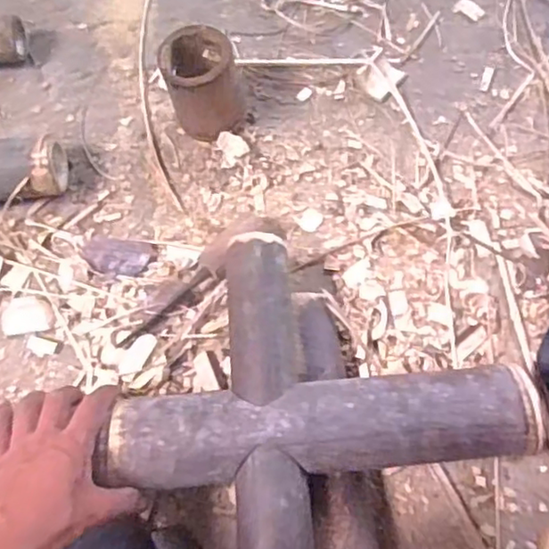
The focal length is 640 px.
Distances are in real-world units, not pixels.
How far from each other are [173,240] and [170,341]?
0.405ft

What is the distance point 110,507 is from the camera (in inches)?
21.03

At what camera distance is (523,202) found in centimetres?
75.2

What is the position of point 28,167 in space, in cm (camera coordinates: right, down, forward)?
(-27.6, -12.0, 69.9)

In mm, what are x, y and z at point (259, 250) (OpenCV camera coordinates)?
(-14, -23, 613)

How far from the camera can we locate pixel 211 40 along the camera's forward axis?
0.69 meters

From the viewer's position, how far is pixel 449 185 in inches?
29.58

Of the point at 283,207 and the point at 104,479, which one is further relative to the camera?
the point at 283,207

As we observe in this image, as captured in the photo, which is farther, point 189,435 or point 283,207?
point 283,207

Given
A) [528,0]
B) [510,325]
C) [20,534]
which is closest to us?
[20,534]

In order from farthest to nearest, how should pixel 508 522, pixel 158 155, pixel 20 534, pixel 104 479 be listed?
pixel 158 155 → pixel 508 522 → pixel 104 479 → pixel 20 534

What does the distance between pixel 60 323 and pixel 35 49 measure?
39.4cm

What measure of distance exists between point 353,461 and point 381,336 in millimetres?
166

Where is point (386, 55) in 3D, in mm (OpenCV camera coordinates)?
(148, -289, 821)

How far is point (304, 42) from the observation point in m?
0.83

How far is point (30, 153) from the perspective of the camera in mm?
696

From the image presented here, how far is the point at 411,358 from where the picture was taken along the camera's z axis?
683 mm

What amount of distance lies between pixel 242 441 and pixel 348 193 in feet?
1.09

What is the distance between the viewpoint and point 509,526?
624 mm

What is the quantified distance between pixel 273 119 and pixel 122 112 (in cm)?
19.4

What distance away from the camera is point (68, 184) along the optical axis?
29.79 inches

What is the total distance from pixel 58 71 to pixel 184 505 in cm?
56.3
